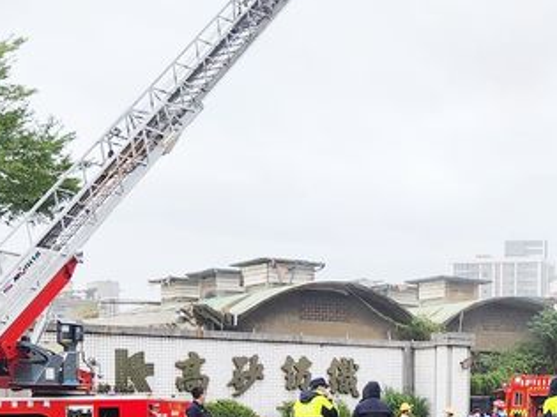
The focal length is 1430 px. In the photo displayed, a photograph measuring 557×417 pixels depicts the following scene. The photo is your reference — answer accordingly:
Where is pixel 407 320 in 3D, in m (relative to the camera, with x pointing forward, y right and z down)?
(61.19, 5.53, 4.81)

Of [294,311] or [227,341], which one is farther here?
[294,311]

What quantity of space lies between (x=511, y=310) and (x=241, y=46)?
131ft

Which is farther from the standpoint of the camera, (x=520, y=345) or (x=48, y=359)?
(x=520, y=345)

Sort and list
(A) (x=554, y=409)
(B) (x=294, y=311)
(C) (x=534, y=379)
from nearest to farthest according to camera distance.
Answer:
(A) (x=554, y=409), (C) (x=534, y=379), (B) (x=294, y=311)

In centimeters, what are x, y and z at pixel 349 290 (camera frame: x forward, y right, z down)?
(5923, 293, 341)

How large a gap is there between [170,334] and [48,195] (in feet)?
27.8

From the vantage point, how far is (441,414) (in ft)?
124

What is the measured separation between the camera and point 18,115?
112ft

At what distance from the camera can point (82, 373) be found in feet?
84.5

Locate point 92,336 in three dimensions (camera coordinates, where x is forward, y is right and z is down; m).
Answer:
(33.50, -4.35, 3.01)

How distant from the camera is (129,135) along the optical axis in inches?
1107

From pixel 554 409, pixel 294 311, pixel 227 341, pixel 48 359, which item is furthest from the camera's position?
pixel 294 311

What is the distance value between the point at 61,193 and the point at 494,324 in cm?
3799

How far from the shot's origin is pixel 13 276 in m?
26.5

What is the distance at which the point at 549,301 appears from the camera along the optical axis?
7358cm

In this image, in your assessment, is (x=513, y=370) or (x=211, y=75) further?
(x=513, y=370)

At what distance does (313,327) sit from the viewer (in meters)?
58.1

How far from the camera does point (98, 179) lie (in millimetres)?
27821

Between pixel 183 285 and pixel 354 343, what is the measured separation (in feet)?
125

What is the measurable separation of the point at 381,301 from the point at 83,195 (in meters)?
34.0

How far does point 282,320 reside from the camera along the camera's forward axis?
5717 centimetres

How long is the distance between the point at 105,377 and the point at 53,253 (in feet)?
22.6
